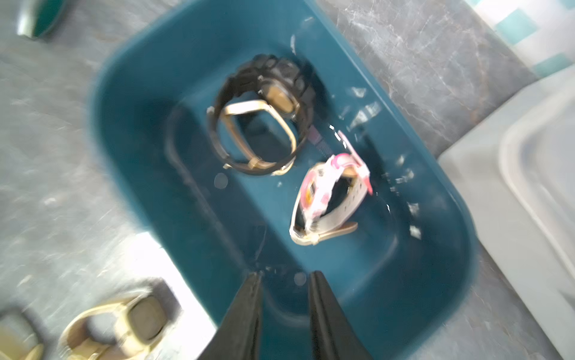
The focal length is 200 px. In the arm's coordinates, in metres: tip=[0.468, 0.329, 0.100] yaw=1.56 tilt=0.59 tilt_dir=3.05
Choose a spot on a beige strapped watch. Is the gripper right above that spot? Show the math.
Beige strapped watch: at (142, 320)
Going straight down, the gripper lands at: (279, 249)
Gap right in the picture ≈ -0.106 m
Gap up in the picture ≈ -0.048 m
Picture right, in the arm's axes = (cos(yaw), sin(yaw)) = (cos(1.56), sin(1.56)) = (0.011, 1.000)
Picture up, in the arm's axes = (-sin(yaw), cos(yaw)) = (-1.000, 0.011)
Move = gap right * picture right + gap up * picture up = -0.106 * (0.011, 1.000) + (-0.048) * (-1.000, 0.011) = (0.047, -0.107) m
Goal = tip + move = (0.468, 0.329) + (0.047, -0.107) = (0.515, 0.222) m
Distance to move = sqrt(0.047^2 + (-0.107)^2) = 0.117 m
Lined up (within 0.02 m)? 0.117 >= 0.02, so no
